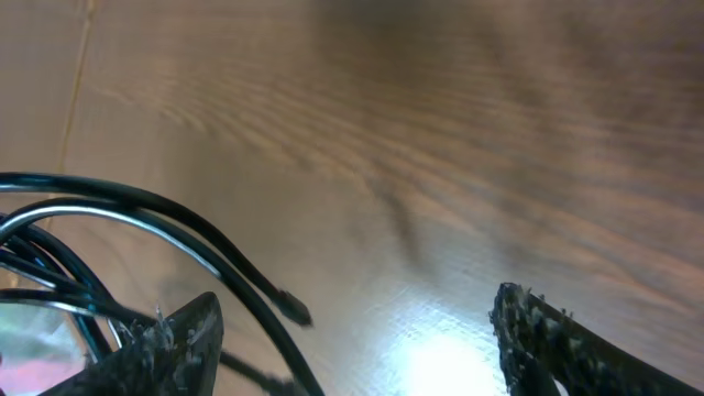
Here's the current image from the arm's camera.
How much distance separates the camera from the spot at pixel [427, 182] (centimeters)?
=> 26 centimeters.
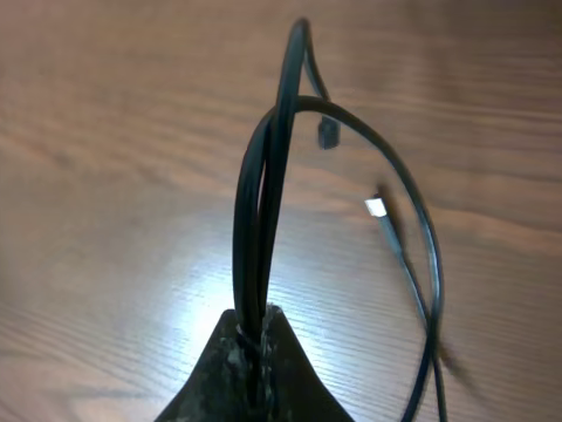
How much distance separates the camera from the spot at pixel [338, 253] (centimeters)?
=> 28 centimeters.
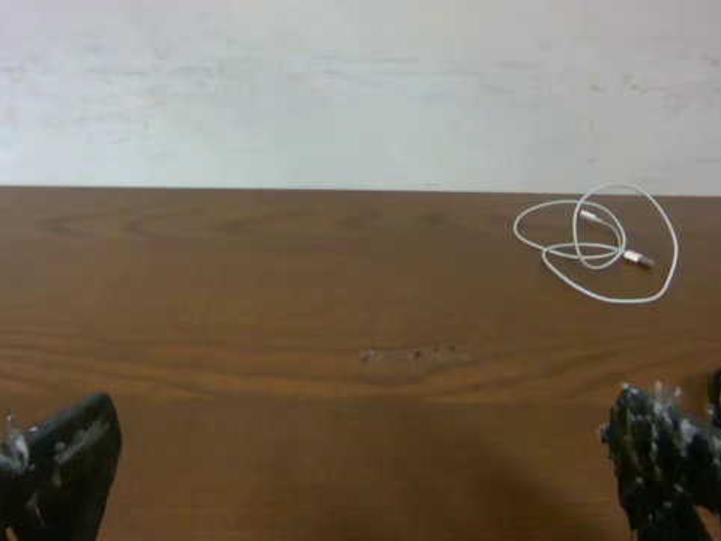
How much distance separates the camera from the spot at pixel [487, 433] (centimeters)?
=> 30 centimeters.
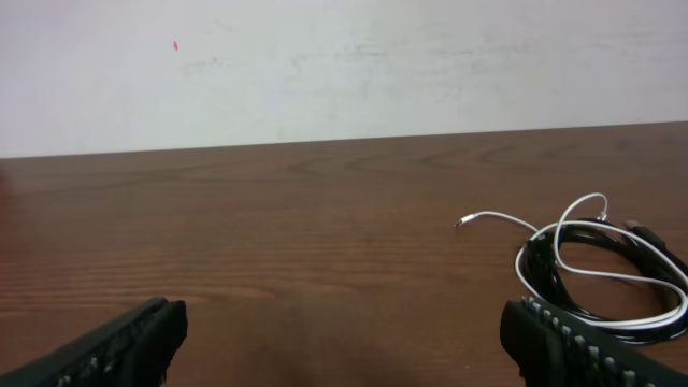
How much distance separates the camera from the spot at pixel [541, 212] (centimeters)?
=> 42 centimeters.
